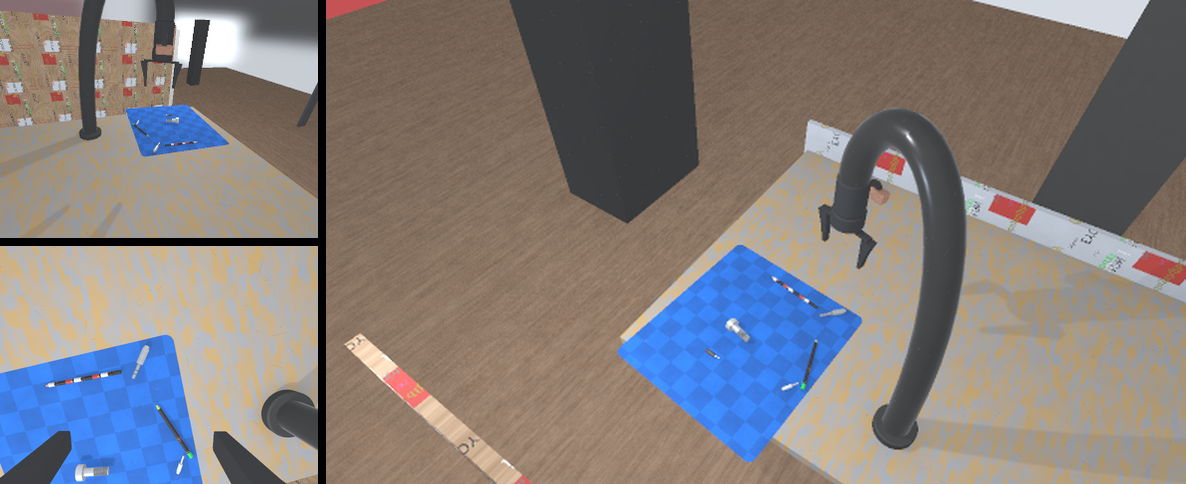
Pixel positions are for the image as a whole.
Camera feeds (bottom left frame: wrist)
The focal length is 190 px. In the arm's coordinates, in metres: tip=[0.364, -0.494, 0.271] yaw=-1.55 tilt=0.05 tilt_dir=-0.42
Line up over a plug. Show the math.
Plug: pixel (141, 359)
Spot straight below the gripper: (142, 375)
Gap right in the picture ≈ -0.001 m
Gap up in the picture ≈ 0.030 m
Picture right, in the arm's axes = (cos(yaw), sin(yaw)) = (cos(-1.55), sin(-1.55)) = (0.021, -1.000)
Picture up, in the arm's axes = (-sin(yaw), cos(yaw)) = (1.000, 0.021)
Move = gap right * picture right + gap up * picture up = -0.001 * (0.021, -1.000) + 0.030 * (1.000, 0.021) = (0.030, 0.002) m
New position = tip + move = (0.364, -0.494) + (0.030, 0.002) = (0.394, -0.492) m
Length of the move = sqrt(0.030^2 + 0.002^2) = 0.030 m
Lined up already (within 0.02 m)? 0.030 >= 0.02, so no
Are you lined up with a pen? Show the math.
Pen: pixel (84, 378)
Spot straight below the gripper: (142, 375)
Gap right in the picture ≈ -0.109 m
Gap up in the picture ≈ -0.004 m
Picture right, in the arm's axes = (cos(yaw), sin(yaw)) = (cos(-1.55), sin(-1.55)) = (0.021, -1.000)
Picture up, in the arm's axes = (-sin(yaw), cos(yaw)) = (1.000, 0.021)
Move = gap right * picture right + gap up * picture up = -0.109 * (0.021, -1.000) + (-0.004) * (1.000, 0.021) = (-0.006, 0.109) m
New position = tip + move = (0.364, -0.494) + (-0.006, 0.109) = (0.358, -0.385) m
Length of the move = sqrt((-0.006)^2 + 0.109^2) = 0.109 m
Lined up (within 0.02 m)? 0.109 >= 0.02, so no
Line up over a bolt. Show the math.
Bolt: pixel (89, 472)
Spot straight below the gripper: (142, 375)
Gap right in the picture ≈ -0.106 m
Gap up in the picture ≈ -0.186 m
Picture right, in the arm's axes = (cos(yaw), sin(yaw)) = (cos(-1.55), sin(-1.55)) = (0.021, -1.000)
Picture up, in the arm's axes = (-sin(yaw), cos(yaw)) = (1.000, 0.021)
Move = gap right * picture right + gap up * picture up = -0.106 * (0.021, -1.000) + (-0.186) * (1.000, 0.021) = (-0.188, 0.102) m
New position = tip + move = (0.364, -0.494) + (-0.188, 0.102) = (0.176, -0.392) m
Length of the move = sqrt((-0.188)^2 + 0.102^2) = 0.214 m
Lined up already (within 0.02 m)? 0.214 >= 0.02, so no
